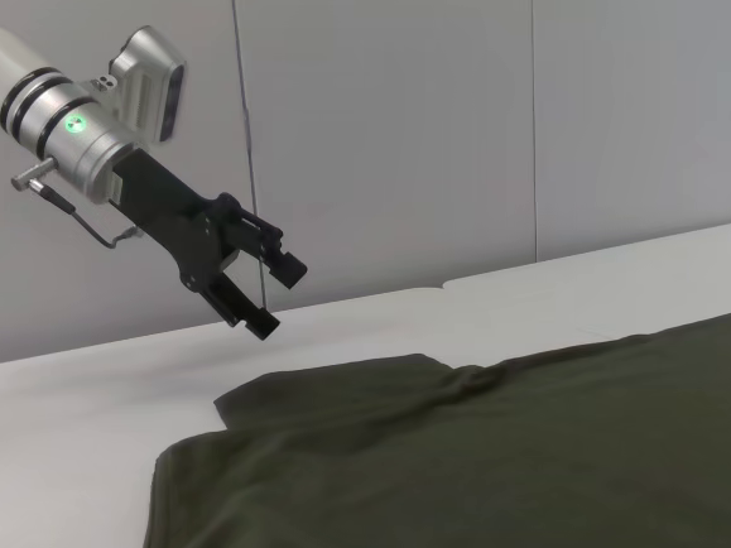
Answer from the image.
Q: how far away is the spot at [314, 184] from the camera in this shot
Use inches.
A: about 35.7 inches
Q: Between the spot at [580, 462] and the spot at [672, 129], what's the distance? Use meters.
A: about 0.807 meters
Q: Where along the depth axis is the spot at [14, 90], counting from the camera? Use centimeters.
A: about 56.4 centimeters
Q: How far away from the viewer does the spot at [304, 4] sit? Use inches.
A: about 34.0 inches
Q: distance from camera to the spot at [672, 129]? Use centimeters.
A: about 111.8 centimeters
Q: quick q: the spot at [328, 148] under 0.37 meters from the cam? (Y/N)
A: N
